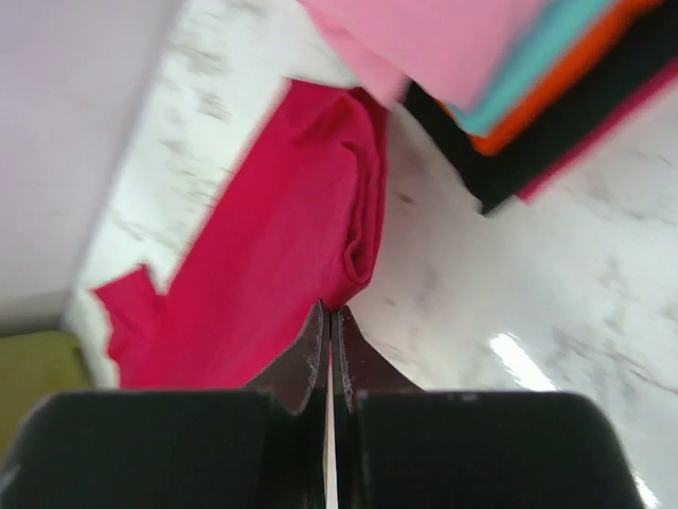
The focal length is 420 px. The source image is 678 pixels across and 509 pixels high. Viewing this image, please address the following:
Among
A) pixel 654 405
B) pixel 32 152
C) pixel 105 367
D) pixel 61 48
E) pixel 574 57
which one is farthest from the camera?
pixel 105 367

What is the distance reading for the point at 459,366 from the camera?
0.961 feet

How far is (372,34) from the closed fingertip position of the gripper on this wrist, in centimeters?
15.7

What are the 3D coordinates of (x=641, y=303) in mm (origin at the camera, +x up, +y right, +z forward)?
(-27, 167, 225)

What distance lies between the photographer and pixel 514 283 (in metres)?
0.265

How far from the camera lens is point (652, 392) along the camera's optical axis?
0.226m

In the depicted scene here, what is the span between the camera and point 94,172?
55.2 centimetres

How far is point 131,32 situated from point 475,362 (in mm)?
475

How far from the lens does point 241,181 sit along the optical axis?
41.0 centimetres

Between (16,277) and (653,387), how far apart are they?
754 mm

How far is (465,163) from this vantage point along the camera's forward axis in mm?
237

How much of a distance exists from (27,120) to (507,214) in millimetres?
502

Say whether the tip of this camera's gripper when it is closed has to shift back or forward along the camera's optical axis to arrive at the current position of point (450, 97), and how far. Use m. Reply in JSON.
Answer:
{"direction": "forward", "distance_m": 0.051}

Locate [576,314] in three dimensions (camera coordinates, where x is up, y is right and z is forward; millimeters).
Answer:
(-35, 143, 245)

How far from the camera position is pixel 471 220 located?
27.8 centimetres

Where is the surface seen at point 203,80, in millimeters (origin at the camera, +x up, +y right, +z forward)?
(187, -142, 440)

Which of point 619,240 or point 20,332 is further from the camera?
point 20,332

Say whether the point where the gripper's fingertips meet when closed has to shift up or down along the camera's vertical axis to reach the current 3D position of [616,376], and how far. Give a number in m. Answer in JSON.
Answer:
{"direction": "down", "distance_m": 0.049}

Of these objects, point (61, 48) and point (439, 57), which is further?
point (61, 48)

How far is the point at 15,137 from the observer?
45.5 centimetres

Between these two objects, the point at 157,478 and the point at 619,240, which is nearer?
the point at 157,478

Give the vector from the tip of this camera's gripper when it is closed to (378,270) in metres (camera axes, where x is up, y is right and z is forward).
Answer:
(0.009, 0.035, 0.179)

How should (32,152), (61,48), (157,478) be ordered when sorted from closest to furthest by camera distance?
(157,478) → (61,48) → (32,152)

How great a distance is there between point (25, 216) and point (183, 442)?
65.0 cm

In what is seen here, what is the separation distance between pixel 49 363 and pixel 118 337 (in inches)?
6.55

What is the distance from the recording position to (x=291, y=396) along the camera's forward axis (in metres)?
0.072

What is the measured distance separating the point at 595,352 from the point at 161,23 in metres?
0.514
